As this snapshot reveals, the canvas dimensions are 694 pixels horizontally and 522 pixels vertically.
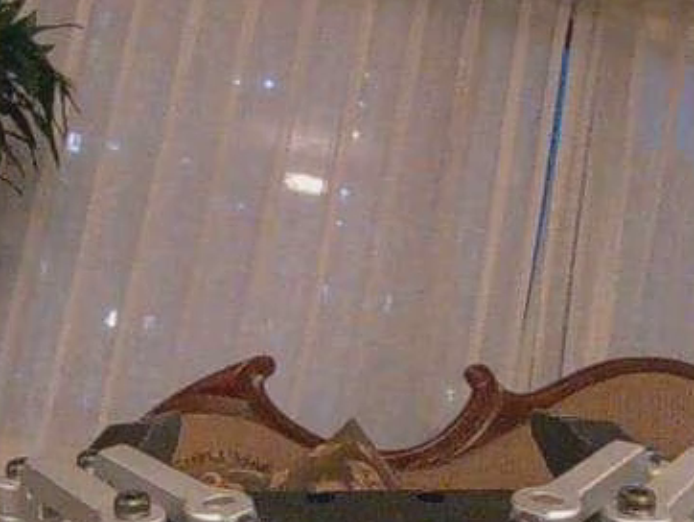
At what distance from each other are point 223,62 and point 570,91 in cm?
124.9

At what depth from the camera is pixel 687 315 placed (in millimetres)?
2737

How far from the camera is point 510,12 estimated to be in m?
2.73

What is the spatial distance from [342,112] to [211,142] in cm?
46.2

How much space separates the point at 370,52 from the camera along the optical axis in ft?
8.70

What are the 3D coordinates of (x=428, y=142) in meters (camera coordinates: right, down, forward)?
(0.282, -0.413, 2.650)

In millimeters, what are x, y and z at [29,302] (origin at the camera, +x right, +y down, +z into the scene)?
(-1053, 136, 2469)

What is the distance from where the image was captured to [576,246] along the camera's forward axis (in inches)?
107.22

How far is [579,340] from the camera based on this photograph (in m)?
2.70

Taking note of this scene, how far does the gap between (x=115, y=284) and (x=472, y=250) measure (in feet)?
4.01

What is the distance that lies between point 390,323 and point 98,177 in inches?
43.53

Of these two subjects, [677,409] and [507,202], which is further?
[507,202]

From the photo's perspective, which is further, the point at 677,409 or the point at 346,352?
the point at 346,352

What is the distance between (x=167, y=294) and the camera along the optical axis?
2.53 metres

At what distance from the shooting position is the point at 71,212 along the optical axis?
2505 millimetres

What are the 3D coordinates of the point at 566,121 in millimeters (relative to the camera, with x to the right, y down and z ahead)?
(789, -502, 2748)

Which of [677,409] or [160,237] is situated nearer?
[677,409]

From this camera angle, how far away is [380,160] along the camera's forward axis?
2627 millimetres

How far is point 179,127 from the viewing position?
256.4 centimetres

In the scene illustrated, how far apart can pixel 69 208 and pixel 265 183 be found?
66.2 cm

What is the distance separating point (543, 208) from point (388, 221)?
56.5 cm
